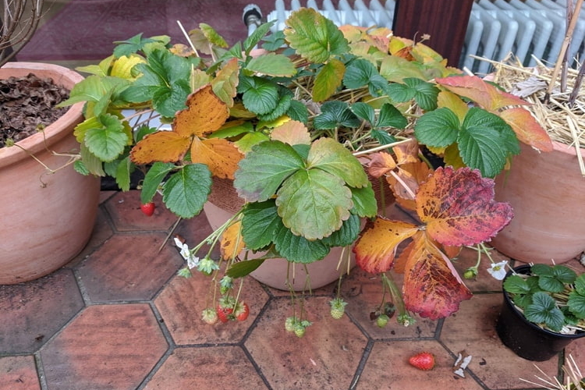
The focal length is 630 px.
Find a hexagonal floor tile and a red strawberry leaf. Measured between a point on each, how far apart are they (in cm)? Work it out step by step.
Hexagonal floor tile: at (192, 306), depth ≈ 98.8 cm
Red strawberry leaf: at (461, 207), depth ≈ 64.3 cm
Gap across the image ≈ 36.7 cm
Depth gap = 98.8 - 64.3 = 34.5 cm
Distance = √(gap across the image² + depth gap²) = √(36.7² + 34.5²) = 50.4 cm
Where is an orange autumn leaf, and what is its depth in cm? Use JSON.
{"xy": [480, 92], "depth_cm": 70.9}
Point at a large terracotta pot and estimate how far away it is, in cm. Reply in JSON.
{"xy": [275, 267], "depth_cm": 93.0}
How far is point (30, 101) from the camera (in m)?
0.960
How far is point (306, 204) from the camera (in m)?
0.630
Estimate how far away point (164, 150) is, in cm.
71.0
